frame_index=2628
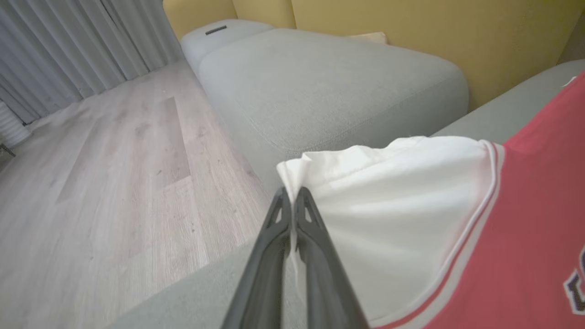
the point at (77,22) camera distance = 2289mm
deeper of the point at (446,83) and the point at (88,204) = the point at (88,204)
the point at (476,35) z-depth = 532mm
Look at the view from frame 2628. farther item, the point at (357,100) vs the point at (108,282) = the point at (108,282)
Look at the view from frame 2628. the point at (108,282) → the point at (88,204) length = 551mm
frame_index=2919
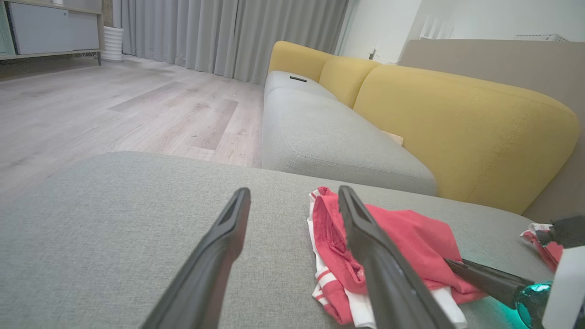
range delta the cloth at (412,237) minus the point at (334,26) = -3011mm
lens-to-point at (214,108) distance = 1901mm
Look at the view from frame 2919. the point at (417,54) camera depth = 1544mm
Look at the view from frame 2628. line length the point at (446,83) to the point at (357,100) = 236mm
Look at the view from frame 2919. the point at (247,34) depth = 3203mm
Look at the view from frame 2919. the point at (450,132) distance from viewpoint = 794mm
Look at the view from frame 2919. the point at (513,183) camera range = 676mm
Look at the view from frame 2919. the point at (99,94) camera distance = 1551mm
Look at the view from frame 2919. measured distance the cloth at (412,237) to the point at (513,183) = 696mm
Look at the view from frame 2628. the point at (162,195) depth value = 968mm
